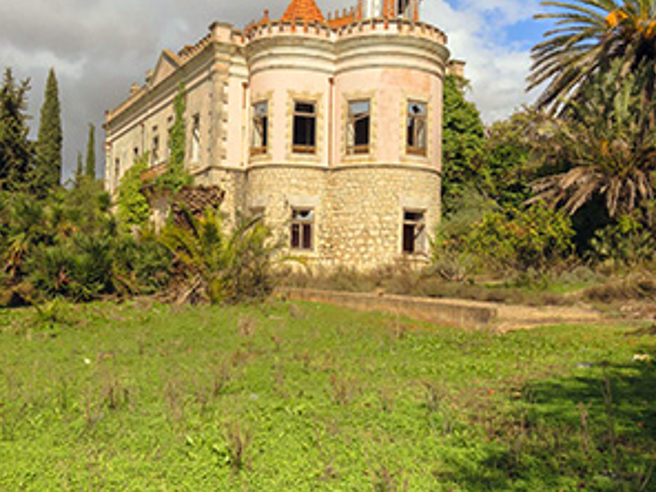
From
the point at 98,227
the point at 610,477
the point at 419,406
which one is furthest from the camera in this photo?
the point at 98,227

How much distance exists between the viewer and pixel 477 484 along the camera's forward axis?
407 cm

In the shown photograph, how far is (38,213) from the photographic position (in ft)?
56.7

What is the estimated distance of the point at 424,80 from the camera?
23868mm

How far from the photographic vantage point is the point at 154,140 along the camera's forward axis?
32.2 metres

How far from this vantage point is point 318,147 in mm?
24189

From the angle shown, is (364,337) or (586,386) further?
(364,337)

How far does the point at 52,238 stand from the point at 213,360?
37.1 ft

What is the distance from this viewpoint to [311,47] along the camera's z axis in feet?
79.4

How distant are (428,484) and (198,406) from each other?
7.74 ft

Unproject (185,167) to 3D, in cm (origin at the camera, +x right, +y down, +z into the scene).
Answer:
(-585, -321, 2761)

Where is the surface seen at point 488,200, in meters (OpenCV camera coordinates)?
(5.86, -1.66, 24.92)

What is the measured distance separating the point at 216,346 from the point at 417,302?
6250 millimetres

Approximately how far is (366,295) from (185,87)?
51.9ft

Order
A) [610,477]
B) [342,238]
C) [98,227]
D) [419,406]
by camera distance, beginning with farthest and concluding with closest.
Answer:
[342,238] > [98,227] > [419,406] > [610,477]

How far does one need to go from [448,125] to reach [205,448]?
77.9ft

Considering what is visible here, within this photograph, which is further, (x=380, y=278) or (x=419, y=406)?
(x=380, y=278)

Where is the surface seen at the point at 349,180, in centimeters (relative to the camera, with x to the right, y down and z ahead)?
(72, -229, 2374)

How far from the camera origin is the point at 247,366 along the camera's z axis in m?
7.59

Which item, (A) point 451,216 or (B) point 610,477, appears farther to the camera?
(A) point 451,216

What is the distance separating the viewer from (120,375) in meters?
6.80

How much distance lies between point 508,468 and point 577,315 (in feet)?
30.3

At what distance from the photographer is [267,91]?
2427 cm
